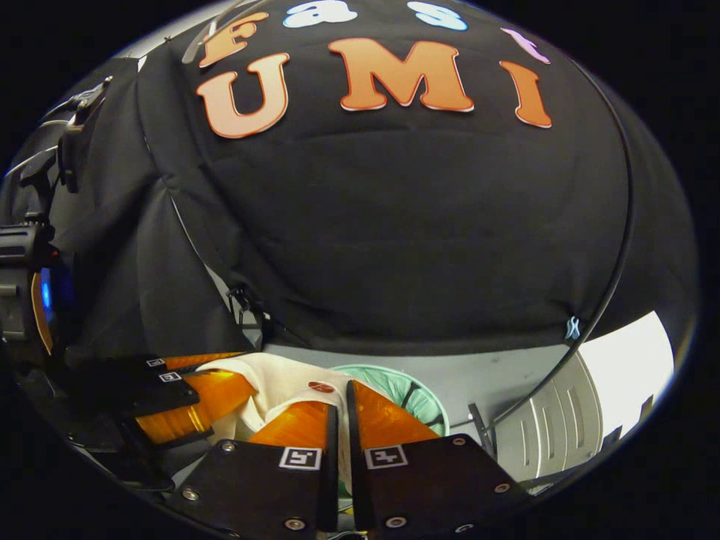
Q1. quick check: the point at [425, 211] or the point at [438, 300] closer to cam?
A1. point at [425, 211]

Q2. quick check: the point at [374, 331] or the point at [346, 223] closer to cam?
A2. point at [346, 223]

Q3. quick check: the point at [289, 301] or the point at [283, 121] closer to cam?
A3. point at [283, 121]

Q4. How far away from the viewer does the point at [373, 303] sit in m? Roughly is fine.
A4. 0.86

